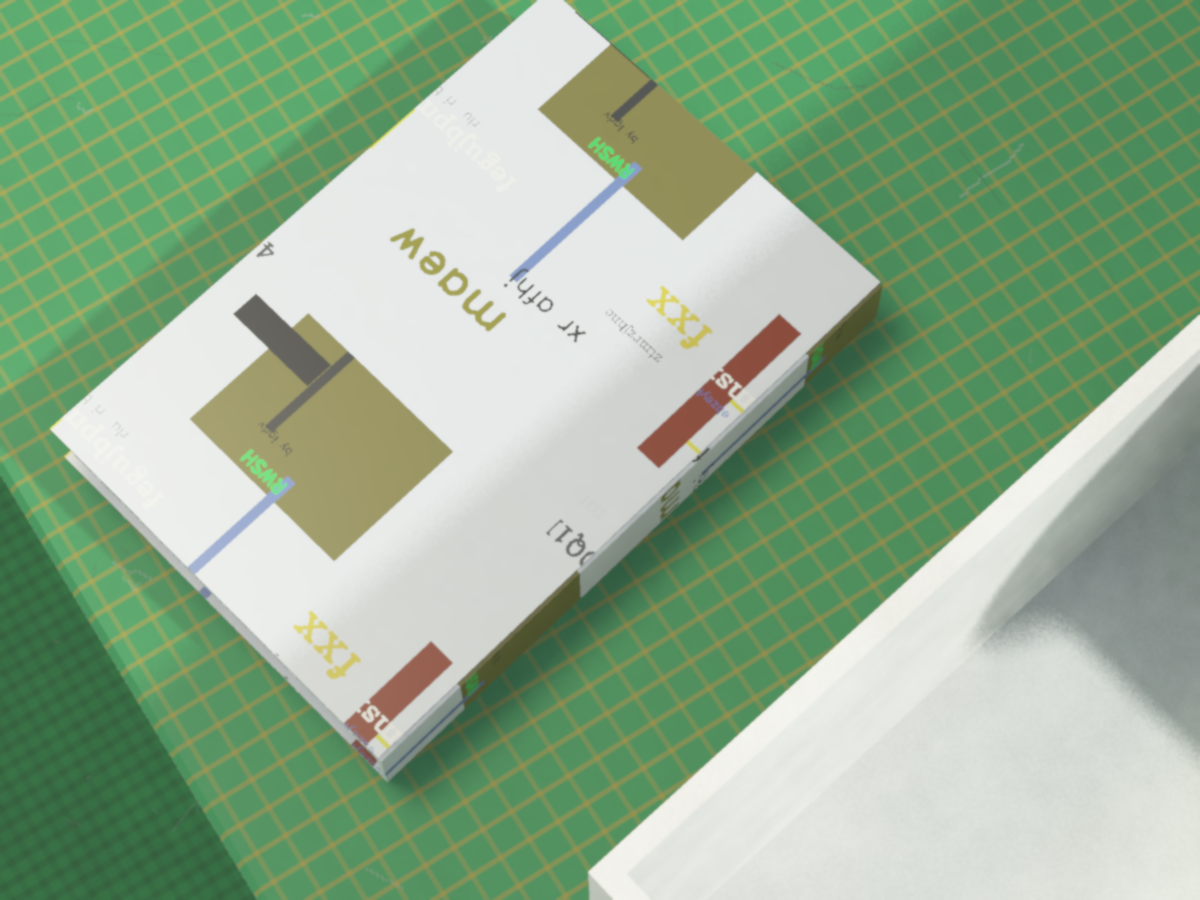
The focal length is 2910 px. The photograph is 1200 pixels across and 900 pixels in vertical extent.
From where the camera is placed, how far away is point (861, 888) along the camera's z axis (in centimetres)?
71.4

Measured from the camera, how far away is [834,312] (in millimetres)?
747

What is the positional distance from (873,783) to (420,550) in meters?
0.127

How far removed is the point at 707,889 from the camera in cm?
70.1

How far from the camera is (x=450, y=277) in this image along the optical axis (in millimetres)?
751

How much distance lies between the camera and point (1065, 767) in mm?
724

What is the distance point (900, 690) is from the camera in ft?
2.264

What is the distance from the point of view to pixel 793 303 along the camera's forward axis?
2.454ft

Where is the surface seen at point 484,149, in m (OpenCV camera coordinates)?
(-0.030, -0.079, 0.764)

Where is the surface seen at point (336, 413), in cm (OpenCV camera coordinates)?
(-6.7, -0.9, 73.8)

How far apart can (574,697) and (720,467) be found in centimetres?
7.2

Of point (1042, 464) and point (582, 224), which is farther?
point (582, 224)

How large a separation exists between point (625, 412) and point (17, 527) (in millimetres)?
1028

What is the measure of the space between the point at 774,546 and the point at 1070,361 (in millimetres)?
94

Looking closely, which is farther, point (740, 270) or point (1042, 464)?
point (740, 270)

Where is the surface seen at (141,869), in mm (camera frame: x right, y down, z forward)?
(-258, 236, 1633)

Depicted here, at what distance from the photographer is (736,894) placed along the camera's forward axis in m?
0.713

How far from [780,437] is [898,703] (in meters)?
0.088

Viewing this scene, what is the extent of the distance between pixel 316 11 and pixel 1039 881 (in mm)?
307

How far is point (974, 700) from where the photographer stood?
0.730m

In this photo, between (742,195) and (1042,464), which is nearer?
(1042,464)
